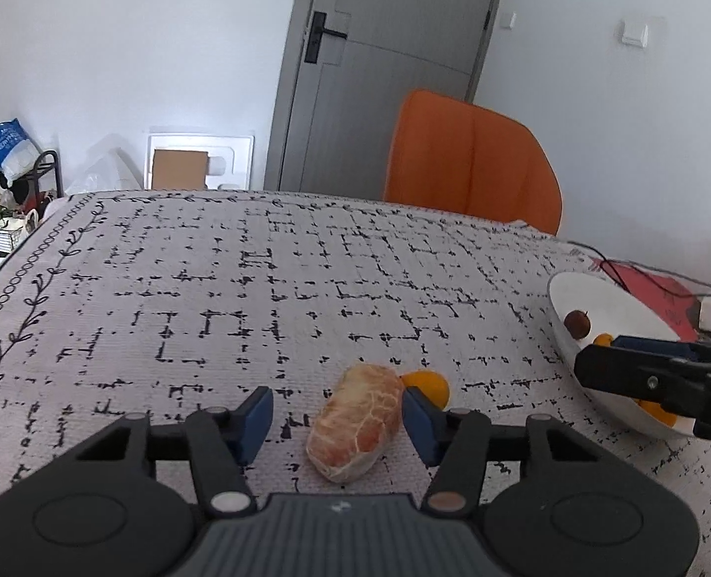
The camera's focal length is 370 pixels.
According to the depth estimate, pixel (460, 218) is 46.5 centimetres from the camera.
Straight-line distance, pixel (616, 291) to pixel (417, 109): 47.3 centimetres.
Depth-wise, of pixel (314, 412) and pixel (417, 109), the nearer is pixel (314, 412).
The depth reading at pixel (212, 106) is 131.5 centimetres.
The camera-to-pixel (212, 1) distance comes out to 104.7 centimetres.
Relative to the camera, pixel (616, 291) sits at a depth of 31.8 centimetres.
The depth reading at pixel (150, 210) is 31.5 centimetres.
